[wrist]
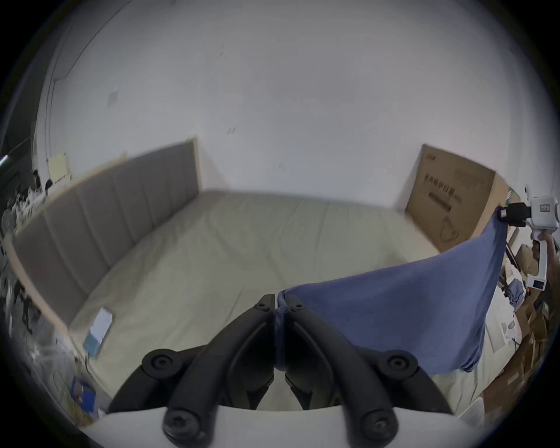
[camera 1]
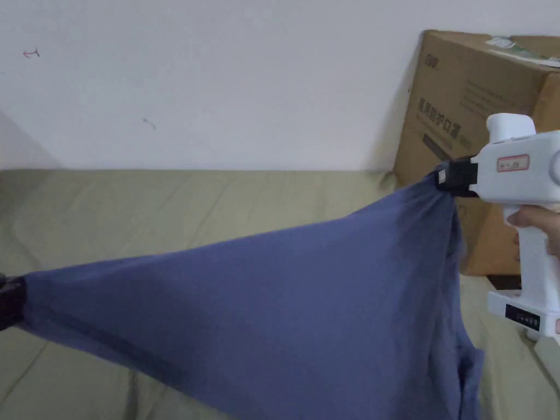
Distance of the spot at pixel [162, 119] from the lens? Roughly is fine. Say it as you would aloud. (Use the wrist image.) Eighty-eight centimetres
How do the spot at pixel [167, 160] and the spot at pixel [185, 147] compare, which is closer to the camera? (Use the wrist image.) The spot at pixel [167, 160]
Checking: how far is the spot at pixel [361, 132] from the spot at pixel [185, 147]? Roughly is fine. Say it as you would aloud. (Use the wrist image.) One hundred seven centimetres
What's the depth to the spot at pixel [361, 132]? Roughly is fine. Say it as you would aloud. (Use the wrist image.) Eighty-two centimetres
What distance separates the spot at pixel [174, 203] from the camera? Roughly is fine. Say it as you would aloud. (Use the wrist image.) Eighty-four centimetres
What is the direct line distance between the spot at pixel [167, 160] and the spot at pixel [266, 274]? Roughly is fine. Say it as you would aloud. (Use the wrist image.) Seventy-nine centimetres
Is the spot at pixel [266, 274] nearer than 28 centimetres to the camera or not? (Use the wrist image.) No
